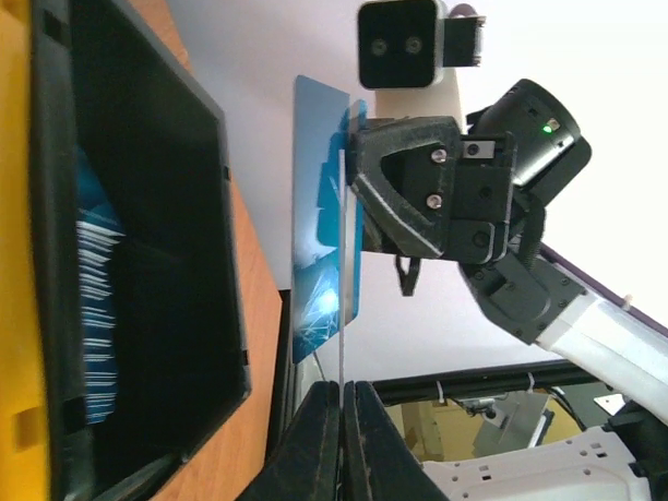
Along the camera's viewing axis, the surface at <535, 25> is 41.4 centimeters out.
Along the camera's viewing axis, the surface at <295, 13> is 40.5 centimeters out.
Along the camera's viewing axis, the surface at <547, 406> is 76.0 centimeters out.
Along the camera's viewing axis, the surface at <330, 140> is 13.2 centimeters out.
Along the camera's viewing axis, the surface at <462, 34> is 20.9 centimeters out.
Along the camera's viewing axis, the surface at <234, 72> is 43.8 centimeters out.
